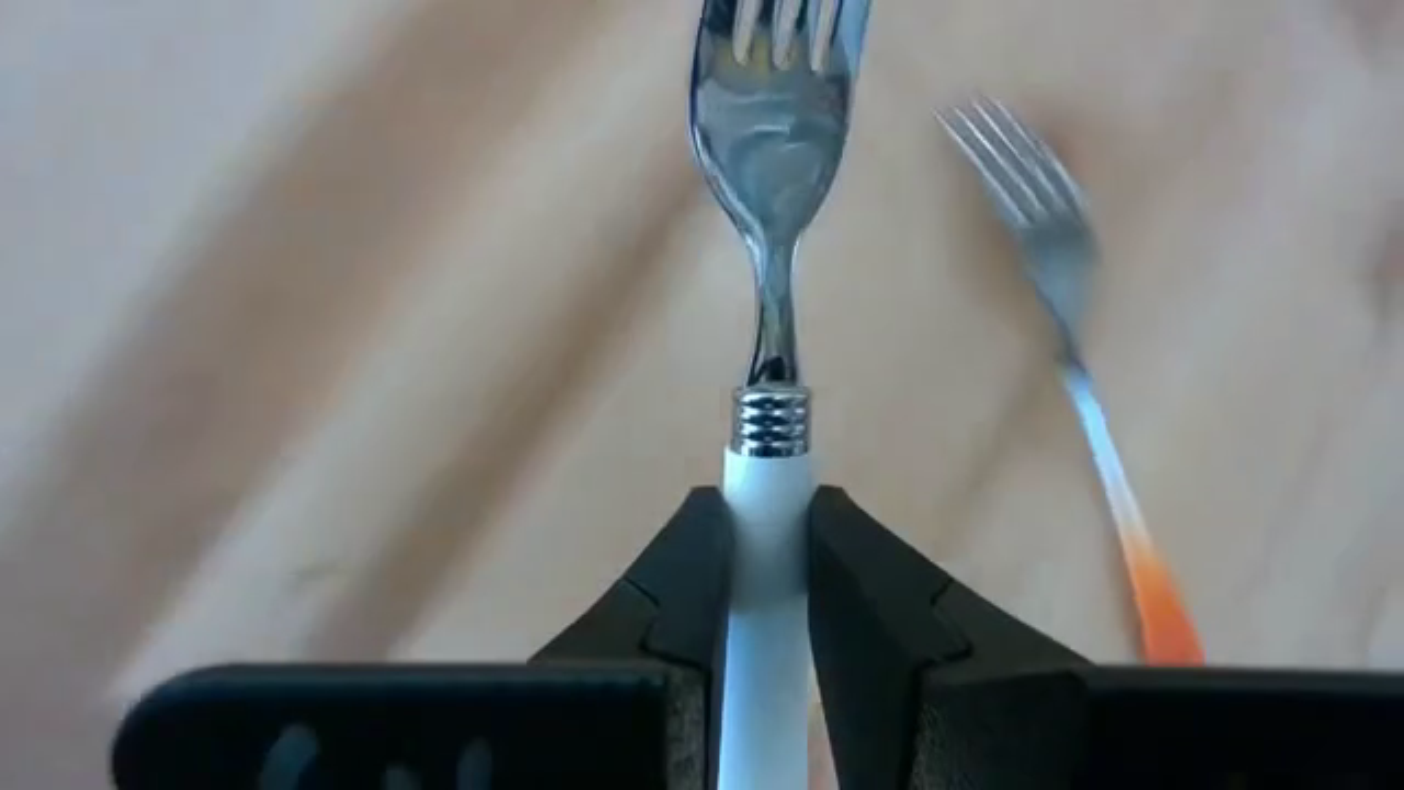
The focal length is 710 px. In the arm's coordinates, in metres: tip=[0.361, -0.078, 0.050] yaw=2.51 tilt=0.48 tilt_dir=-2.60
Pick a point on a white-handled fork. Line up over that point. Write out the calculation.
White-handled fork: at (766, 418)
Spot straight below the gripper: (772, 525)
Gap right in the image ≈ -0.005 m
Gap up in the image ≈ 0.015 m
Image right, in the arm's axes = (cos(yaw), sin(yaw)) = (cos(2.51), sin(2.51)) = (-0.807, 0.590)
Image up, in the arm's axes = (-sin(yaw), cos(yaw)) = (-0.590, -0.807)
Move = gap right × image right + gap up × image up = -0.005 × (-0.807, 0.590) + 0.015 × (-0.590, -0.807) = (-0.005, -0.015) m
New position = tip + move = (0.361, -0.078) + (-0.005, -0.015) = (0.356, -0.093) m
Distance to move = √((-0.005)² + (-0.015)²) = 0.016 m
Lined up before moving (within 0.02 m)? 0.016 < 0.02, so yes
